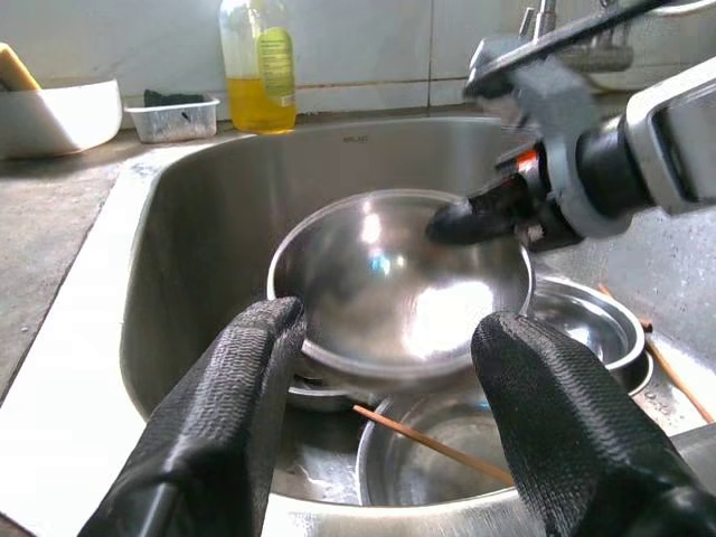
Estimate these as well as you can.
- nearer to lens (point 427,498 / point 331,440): point 427,498
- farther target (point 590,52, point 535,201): point 590,52
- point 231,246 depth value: 0.44 m
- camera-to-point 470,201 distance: 0.26 m
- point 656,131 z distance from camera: 0.18 m
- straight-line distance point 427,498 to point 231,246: 0.28 m
